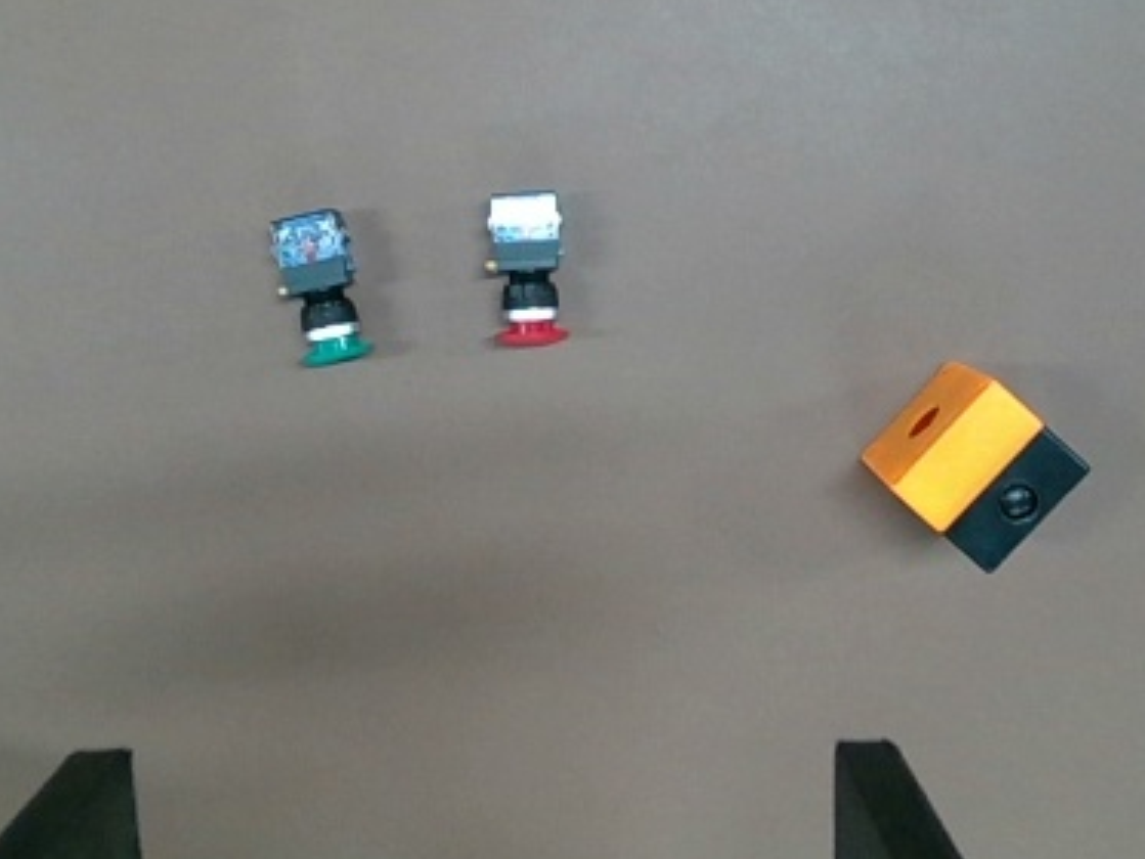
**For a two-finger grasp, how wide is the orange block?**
6.9 centimeters

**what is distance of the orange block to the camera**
56.1 centimeters

